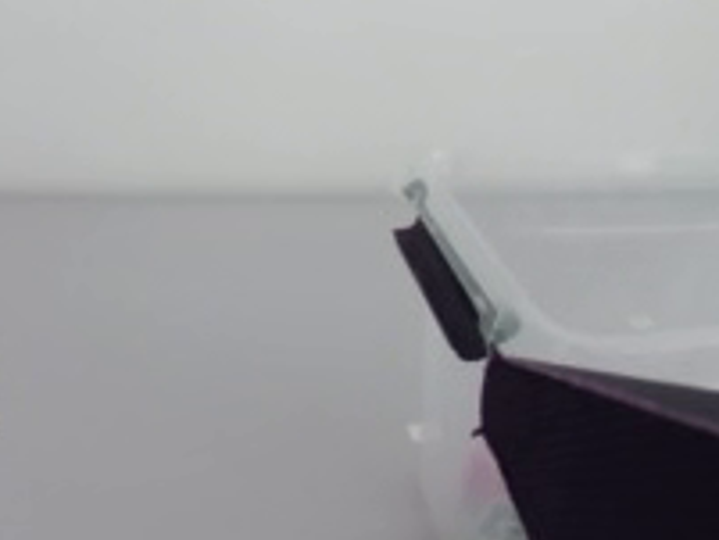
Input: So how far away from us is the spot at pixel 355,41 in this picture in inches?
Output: ~29.3 inches
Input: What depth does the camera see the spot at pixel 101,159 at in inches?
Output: ~29.5 inches
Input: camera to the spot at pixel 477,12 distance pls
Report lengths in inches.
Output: ~29.7 inches
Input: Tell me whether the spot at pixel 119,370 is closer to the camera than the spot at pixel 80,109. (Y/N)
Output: Y
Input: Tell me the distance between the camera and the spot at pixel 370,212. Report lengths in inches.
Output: ~30.4 inches
